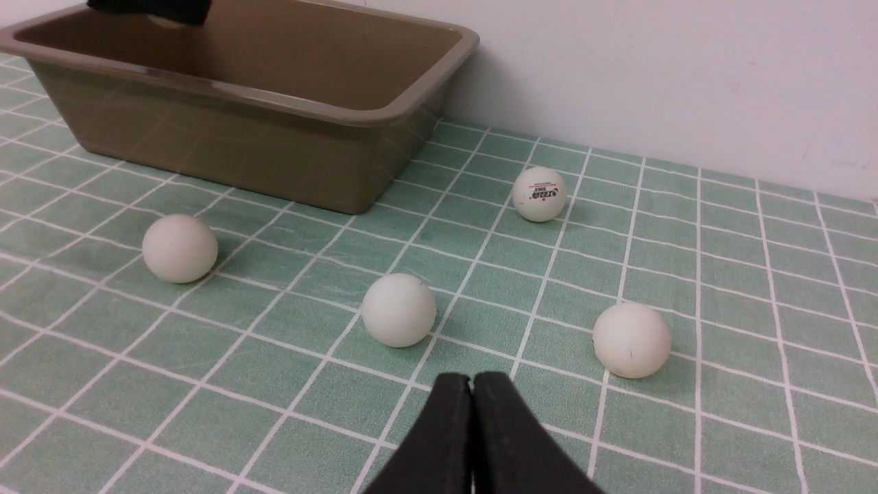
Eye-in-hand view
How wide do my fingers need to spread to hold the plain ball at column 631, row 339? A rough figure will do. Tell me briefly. Best guess: 4 cm.
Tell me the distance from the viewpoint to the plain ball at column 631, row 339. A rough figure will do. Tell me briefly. Somewhere near 32 cm.
